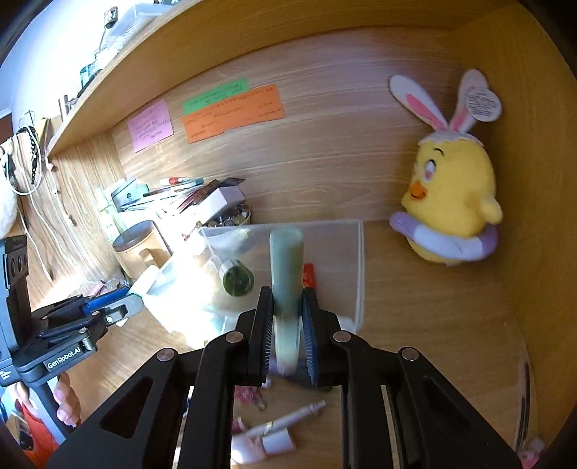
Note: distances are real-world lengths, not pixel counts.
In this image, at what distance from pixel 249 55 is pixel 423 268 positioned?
0.433 metres

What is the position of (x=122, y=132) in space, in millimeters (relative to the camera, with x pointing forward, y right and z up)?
(409, -415, 274)

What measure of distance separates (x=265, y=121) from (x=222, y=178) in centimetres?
14.8

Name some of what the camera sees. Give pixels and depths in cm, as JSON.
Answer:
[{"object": "yellow chick plush", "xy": [453, 202], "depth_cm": 19.4}, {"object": "white pen", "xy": [289, 420], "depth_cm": 14.8}, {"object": "slim pale green tube", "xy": [286, 267], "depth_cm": 10.1}]

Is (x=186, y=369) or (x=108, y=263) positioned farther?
(x=108, y=263)

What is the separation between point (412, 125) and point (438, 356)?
32.6 cm

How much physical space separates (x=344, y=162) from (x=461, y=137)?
202 millimetres

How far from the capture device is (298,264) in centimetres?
10.2

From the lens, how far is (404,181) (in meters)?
0.338

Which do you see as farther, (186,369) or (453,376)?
(453,376)

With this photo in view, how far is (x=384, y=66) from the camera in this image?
0.784 ft

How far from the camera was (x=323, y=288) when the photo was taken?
28.9 cm

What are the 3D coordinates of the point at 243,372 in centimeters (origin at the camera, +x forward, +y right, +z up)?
(6.6, -1.4, -4.6)

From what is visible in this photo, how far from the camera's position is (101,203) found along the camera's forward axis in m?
0.317

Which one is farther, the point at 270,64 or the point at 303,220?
the point at 303,220

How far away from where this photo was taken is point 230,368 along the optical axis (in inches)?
2.61

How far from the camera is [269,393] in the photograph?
0.182 meters

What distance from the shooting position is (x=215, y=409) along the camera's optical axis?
44 mm
